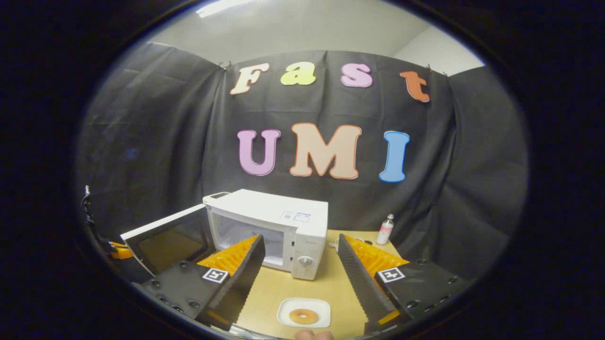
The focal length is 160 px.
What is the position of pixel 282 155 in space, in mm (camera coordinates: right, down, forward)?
(-116, -112, 824)

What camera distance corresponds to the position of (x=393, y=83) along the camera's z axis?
2.210 feet

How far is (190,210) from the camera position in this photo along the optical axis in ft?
1.247

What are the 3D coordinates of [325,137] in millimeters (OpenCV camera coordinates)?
(121, -222, 786)

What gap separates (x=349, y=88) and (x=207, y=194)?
1.203 m

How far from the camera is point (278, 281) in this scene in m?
0.389

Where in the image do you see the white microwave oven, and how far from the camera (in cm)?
(279,226), 40.8 cm

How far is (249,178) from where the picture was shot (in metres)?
0.860

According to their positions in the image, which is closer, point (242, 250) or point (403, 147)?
point (242, 250)

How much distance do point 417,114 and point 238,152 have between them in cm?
114.6

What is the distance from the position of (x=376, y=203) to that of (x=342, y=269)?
1.635 feet

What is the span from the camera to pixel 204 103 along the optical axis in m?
0.840

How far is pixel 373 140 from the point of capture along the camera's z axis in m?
0.762

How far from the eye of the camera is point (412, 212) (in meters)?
0.780

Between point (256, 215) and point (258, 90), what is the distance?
33.19 inches

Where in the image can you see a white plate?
[283, 309]

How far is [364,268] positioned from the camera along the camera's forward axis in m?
0.078

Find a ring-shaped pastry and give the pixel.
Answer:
(303, 316)
